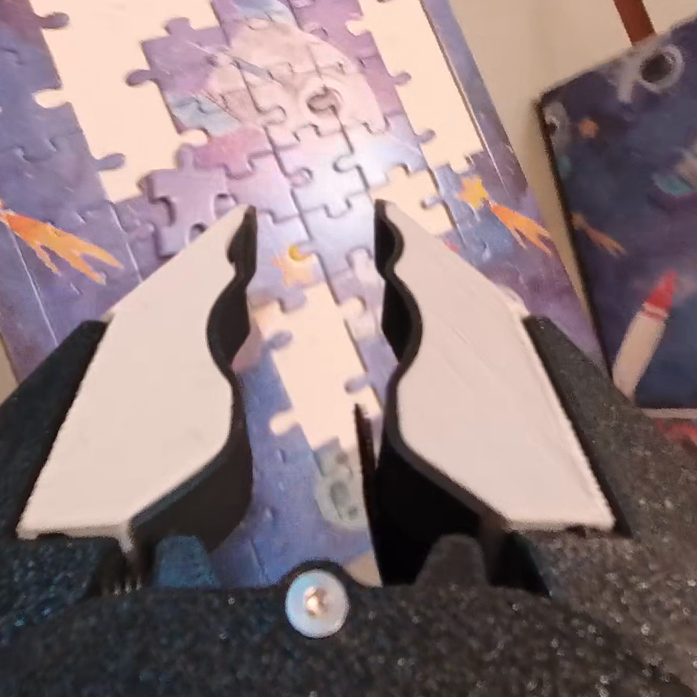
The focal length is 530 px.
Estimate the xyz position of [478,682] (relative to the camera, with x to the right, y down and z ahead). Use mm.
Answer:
(11, 28, 52)

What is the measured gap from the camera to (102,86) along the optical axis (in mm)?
173

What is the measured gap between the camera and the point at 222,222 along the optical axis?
11.8cm

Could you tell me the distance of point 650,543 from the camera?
0.218 ft

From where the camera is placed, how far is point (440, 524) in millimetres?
75

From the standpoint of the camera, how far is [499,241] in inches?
9.10

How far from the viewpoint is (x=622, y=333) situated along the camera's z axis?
0.24 m

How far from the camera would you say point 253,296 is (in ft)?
0.63

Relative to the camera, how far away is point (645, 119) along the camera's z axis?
0.682 ft

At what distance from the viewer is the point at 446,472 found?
0.237 feet

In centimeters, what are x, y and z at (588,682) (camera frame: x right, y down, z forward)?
(2.1, 2.8, 5.3)
